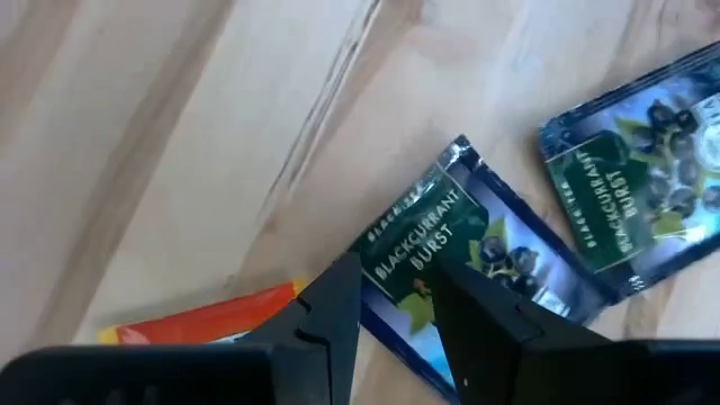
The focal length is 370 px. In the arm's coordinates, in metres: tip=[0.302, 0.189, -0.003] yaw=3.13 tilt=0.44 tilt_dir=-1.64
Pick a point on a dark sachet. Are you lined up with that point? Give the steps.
Dark sachet: pixel (631, 146)
Spot straight below the gripper: (400, 264)
Error right in the image: about 0.079 m
Error up in the image: about 0.039 m
Image right, in the arm's axes = (cos(yaw), sin(yaw)) = (cos(3.13), sin(3.13)) = (-1.000, 0.012)
Image up, in the arm's axes = (-sin(yaw), cos(yaw)) = (-0.012, -1.000)
Move = error right * image right + error up * image up = 0.079 * (-1.000, 0.012) + 0.039 * (-0.012, -1.000) = (-0.079, -0.038) m
Target = tip + move = (0.302, 0.189) + (-0.079, -0.038) = (0.223, 0.151) m
Length of the move = sqrt((-0.079)^2 + (-0.038)^2) = 0.088 m
Lined up (within 0.02 m)? 0.088 >= 0.02, so no
